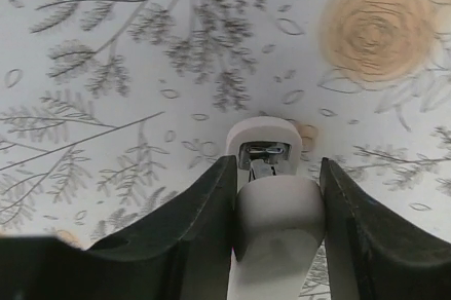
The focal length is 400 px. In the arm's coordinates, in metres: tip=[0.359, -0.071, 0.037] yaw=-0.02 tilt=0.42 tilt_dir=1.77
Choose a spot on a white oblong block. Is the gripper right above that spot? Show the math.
White oblong block: at (278, 209)
Where the gripper would land: (280, 166)
Error right in the picture ≈ 0.003 m
Error up in the picture ≈ 0.005 m (measured parallel to the ground, though from here the point appears below the landing spot)
Picture right, in the arm's axes = (cos(yaw), sin(yaw)) = (cos(-0.02), sin(-0.02)) = (1.000, -0.020)
Picture up, in the arm's axes = (-sin(yaw), cos(yaw)) = (0.020, 1.000)
Move = error right · picture right + error up · picture up = 0.003 · (1.000, -0.020) + 0.005 · (0.020, 1.000) = (0.003, 0.005) m
New position = tip + move = (0.359, -0.071) + (0.003, 0.005) = (0.362, -0.066) m
Distance to move = √(0.003² + 0.005²) = 0.006 m
Lined up (within 0.02 m)? 0.006 < 0.02, so yes
